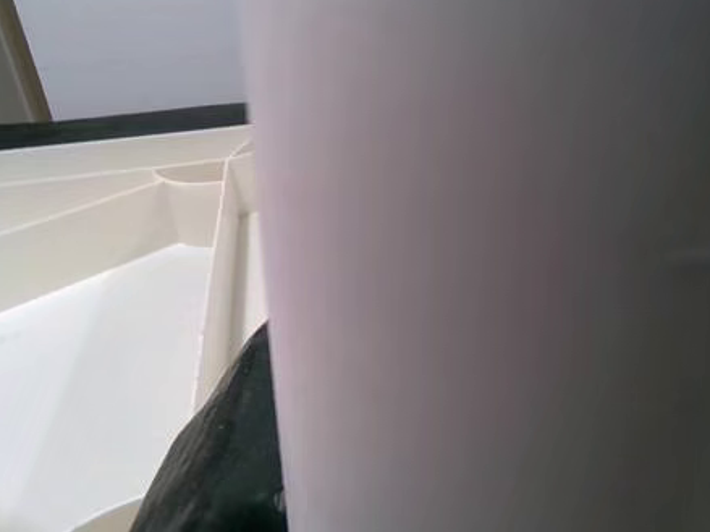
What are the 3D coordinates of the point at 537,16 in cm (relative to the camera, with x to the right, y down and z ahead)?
(1.2, -1.6, 4.1)

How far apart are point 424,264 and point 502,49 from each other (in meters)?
0.017

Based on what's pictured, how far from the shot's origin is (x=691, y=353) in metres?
0.047

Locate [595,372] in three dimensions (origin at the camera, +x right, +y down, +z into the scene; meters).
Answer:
(0.018, 0.008, 0.049)

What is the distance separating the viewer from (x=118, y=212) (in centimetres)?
28.4

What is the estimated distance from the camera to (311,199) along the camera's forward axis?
0.054 m

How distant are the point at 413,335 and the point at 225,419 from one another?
2.5cm

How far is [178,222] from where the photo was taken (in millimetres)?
286

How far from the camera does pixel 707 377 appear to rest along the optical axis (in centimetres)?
4.8

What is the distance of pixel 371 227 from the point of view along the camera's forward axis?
1.99 inches

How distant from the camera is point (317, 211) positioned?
0.053m

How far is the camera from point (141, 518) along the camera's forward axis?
0.064 metres

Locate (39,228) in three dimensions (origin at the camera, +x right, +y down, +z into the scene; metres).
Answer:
(-0.127, -0.015, 0.275)

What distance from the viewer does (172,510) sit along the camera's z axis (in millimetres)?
62

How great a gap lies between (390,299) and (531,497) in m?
0.021

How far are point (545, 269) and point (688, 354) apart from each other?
0.51 inches

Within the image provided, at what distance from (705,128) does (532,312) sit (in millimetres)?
17
